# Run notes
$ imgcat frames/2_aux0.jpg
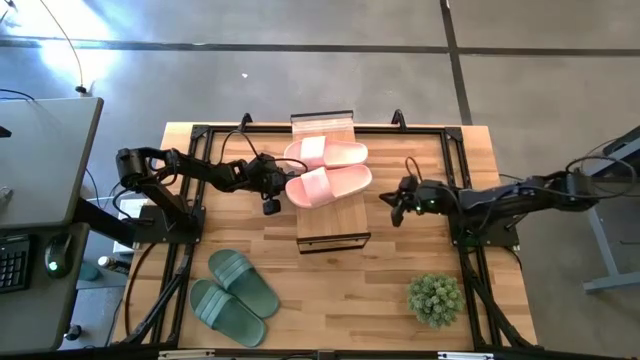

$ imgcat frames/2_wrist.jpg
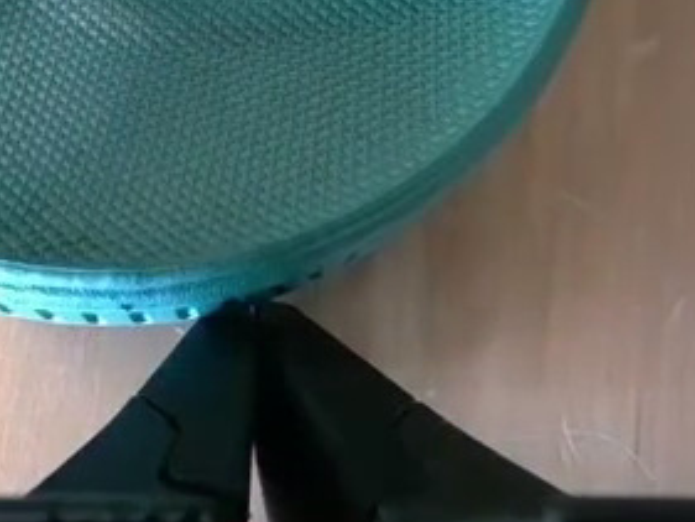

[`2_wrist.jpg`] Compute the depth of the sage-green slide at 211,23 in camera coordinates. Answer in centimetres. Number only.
11
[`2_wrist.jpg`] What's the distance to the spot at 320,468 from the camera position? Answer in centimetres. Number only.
7
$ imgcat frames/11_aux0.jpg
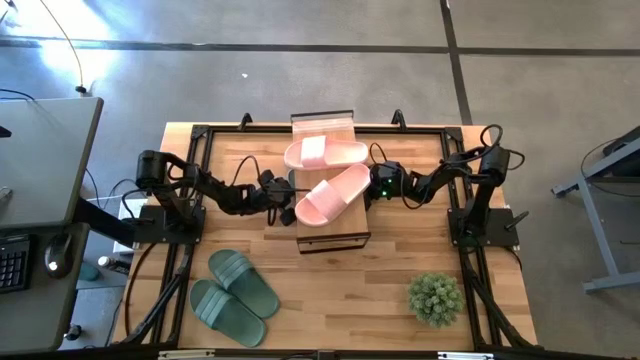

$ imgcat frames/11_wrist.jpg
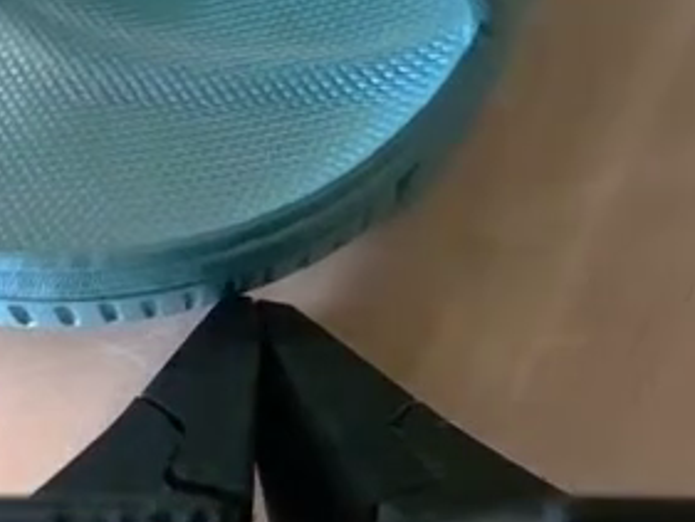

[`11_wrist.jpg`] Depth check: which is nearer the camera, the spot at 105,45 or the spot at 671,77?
spot at 105,45
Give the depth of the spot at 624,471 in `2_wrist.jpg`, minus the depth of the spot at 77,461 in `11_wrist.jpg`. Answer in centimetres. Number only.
5
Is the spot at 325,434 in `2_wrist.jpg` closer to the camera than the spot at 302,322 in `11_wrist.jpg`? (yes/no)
yes
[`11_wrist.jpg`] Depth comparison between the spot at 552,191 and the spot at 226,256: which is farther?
spot at 552,191
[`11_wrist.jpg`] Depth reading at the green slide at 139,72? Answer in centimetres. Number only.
11
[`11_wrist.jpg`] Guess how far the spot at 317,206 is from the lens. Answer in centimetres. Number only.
10
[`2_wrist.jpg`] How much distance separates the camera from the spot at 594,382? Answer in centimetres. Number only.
11
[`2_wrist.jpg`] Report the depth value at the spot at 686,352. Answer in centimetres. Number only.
12
